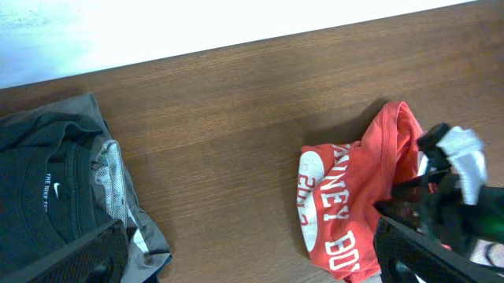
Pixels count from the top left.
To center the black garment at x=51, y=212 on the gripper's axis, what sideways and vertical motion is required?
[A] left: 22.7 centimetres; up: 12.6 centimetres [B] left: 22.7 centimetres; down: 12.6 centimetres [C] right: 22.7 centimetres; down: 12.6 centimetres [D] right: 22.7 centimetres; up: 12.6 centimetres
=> [B] left: 22.7 centimetres; down: 12.6 centimetres
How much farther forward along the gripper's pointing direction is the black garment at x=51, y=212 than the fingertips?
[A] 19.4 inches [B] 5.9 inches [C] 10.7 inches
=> [B] 5.9 inches
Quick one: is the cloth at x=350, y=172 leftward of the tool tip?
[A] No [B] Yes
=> [A] No
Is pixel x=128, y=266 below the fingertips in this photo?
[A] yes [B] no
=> [A] yes
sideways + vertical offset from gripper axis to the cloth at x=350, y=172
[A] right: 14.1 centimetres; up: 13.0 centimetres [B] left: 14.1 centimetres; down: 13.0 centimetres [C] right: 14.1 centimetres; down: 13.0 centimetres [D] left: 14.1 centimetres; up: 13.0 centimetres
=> [C] right: 14.1 centimetres; down: 13.0 centimetres
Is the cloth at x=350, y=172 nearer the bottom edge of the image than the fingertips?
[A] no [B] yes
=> [A] no
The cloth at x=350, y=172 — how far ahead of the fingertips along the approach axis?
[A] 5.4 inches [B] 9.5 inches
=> [B] 9.5 inches
